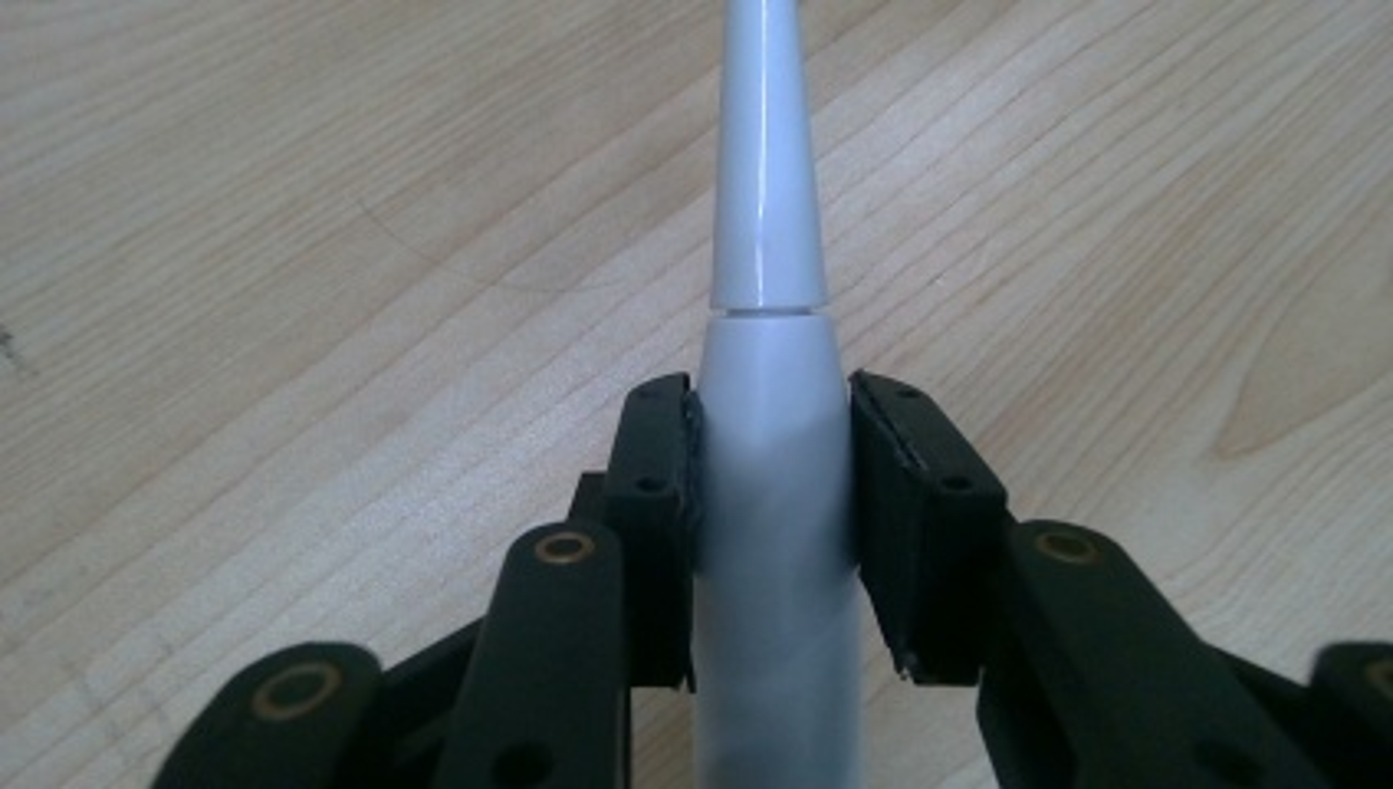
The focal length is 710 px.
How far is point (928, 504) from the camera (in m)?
0.074
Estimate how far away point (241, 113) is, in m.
0.148
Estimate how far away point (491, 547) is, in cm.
13.8
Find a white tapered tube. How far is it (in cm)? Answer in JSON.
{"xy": [767, 248], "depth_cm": 8.9}
